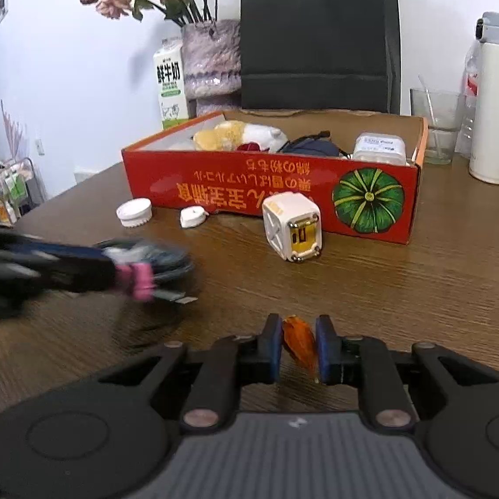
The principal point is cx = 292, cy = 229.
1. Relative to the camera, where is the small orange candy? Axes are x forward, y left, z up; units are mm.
(132, -1, -41)
